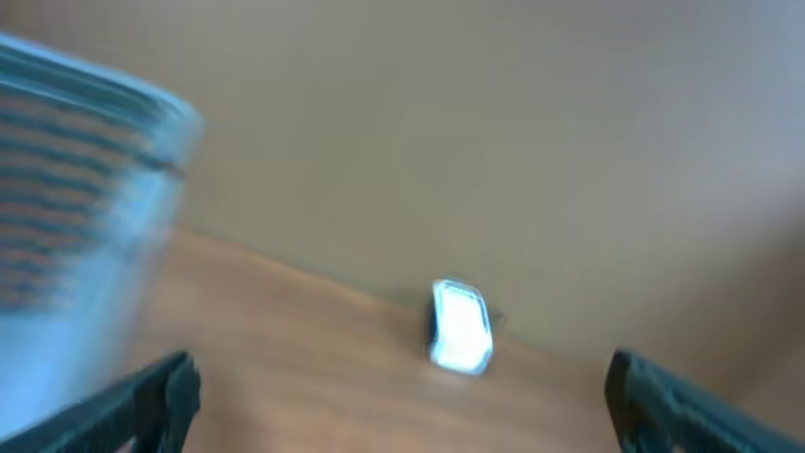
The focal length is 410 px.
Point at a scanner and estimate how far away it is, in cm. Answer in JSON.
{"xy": [462, 327], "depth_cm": 63.9}
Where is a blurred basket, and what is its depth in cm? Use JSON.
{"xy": [77, 189], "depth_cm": 35.7}
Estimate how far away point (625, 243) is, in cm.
77.1
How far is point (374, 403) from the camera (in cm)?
51.3
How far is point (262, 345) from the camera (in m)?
0.524
